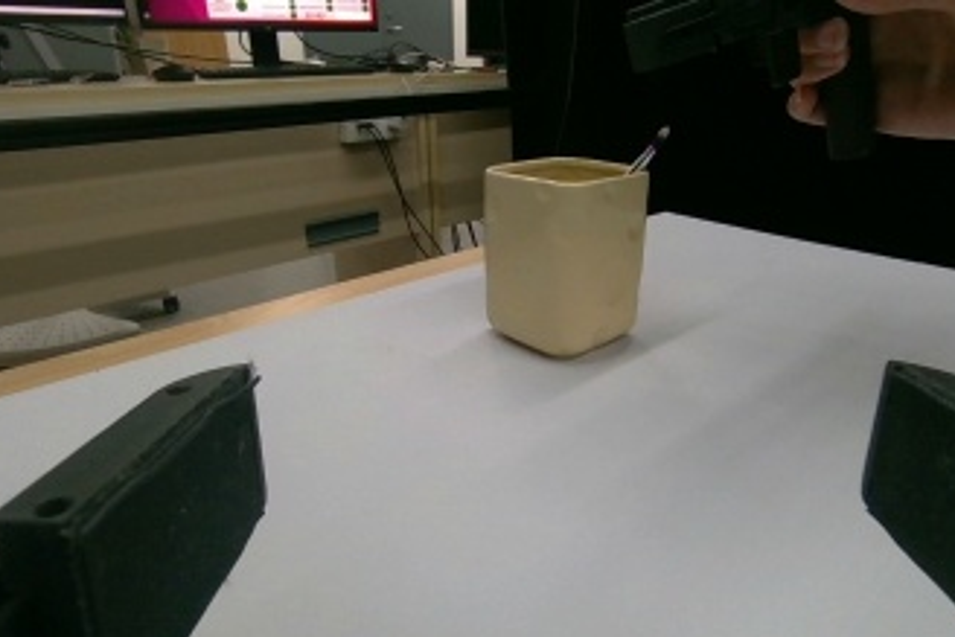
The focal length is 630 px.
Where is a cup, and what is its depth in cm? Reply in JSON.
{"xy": [563, 202], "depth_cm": 35.4}
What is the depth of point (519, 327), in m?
0.409
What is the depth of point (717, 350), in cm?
41.0
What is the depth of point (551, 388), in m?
0.368
